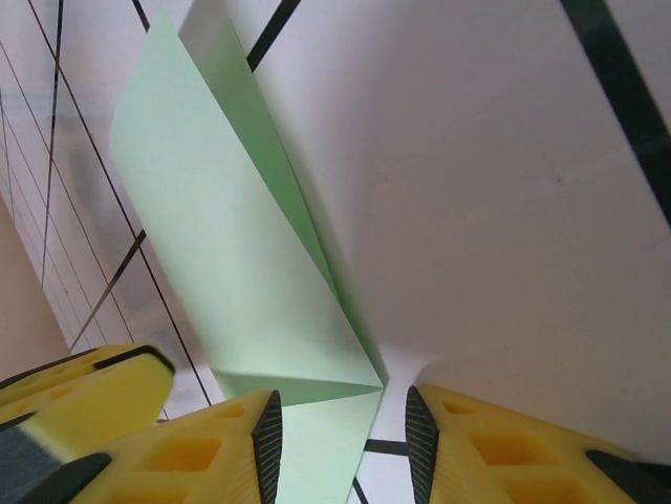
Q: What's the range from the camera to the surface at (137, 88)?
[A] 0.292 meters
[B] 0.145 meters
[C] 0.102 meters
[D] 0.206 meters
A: [B]
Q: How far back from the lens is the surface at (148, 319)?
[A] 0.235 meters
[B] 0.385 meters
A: [A]
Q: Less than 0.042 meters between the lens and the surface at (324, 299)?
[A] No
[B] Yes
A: [A]
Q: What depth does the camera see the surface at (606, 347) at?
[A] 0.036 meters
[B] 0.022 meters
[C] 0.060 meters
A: [C]
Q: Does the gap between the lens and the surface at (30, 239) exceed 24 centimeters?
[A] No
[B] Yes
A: [B]
